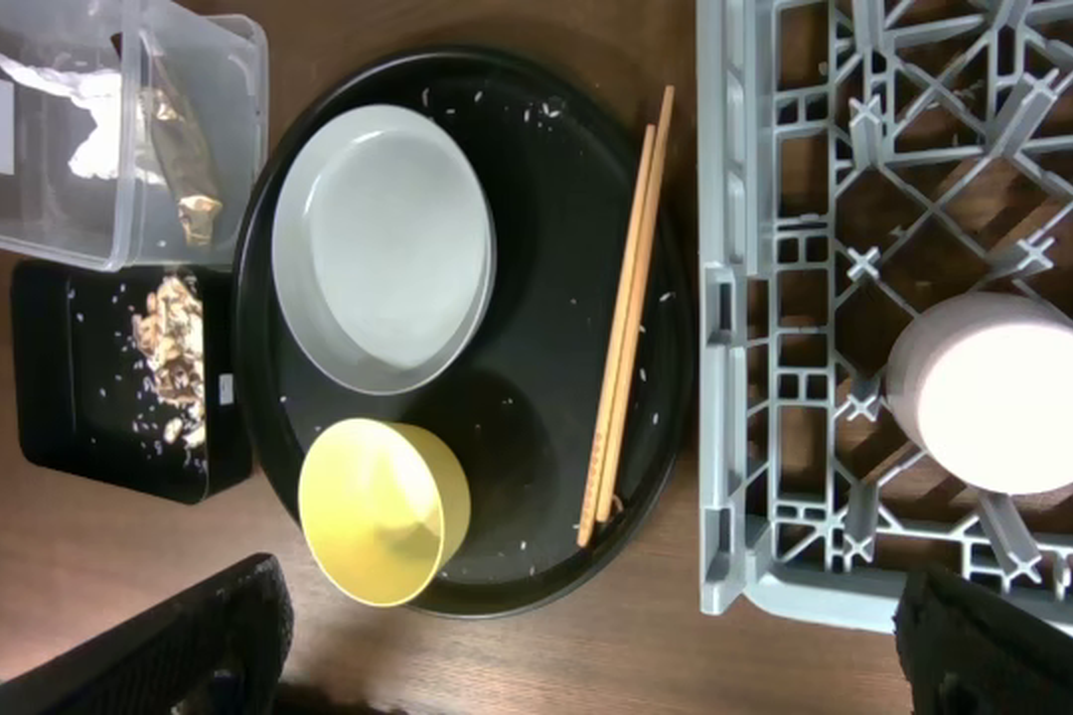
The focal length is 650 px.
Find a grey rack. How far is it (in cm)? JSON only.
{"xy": [815, 298], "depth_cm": 32.1}
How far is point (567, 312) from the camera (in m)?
0.39
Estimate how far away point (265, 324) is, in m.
0.50
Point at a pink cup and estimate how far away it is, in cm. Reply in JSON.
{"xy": [1004, 394], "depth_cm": 20.1}
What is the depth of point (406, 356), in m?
0.44
